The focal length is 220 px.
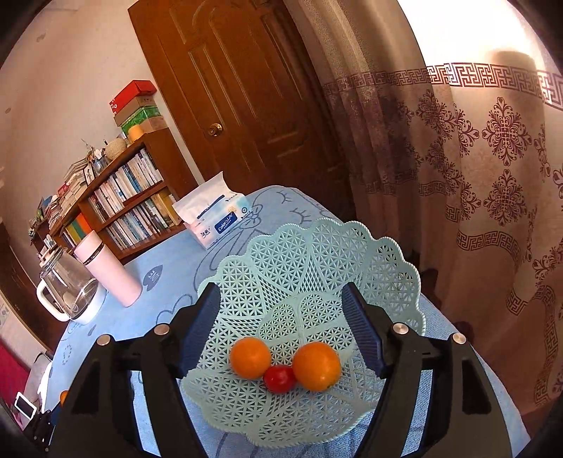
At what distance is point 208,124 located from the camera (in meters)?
1.032

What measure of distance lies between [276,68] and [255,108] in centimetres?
24.4

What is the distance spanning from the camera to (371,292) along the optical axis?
0.184m

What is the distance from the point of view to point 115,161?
880 mm

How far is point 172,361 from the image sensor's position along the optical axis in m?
0.060

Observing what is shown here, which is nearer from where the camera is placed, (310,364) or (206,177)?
(310,364)

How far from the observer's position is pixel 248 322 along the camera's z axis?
0.737 ft

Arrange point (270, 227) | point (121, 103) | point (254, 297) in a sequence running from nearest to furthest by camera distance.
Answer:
point (254, 297) → point (270, 227) → point (121, 103)

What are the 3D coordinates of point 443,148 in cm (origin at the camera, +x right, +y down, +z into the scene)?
(43.9, -22.1, 42.4)

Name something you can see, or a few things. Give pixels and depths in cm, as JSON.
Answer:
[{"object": "tomato", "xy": [280, 378], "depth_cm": 14.2}, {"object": "mint lattice basket", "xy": [317, 254], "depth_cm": 23.9}, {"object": "tissue pack", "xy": [215, 220], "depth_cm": 40.1}]

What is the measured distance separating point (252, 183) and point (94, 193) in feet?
3.671

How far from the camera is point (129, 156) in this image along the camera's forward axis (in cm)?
91.2

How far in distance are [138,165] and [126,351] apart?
1234 millimetres

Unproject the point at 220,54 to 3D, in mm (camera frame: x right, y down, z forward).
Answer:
(-304, -915, 816)

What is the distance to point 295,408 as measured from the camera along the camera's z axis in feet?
0.410

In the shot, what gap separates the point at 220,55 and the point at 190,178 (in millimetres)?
722

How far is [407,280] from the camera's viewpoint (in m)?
0.142
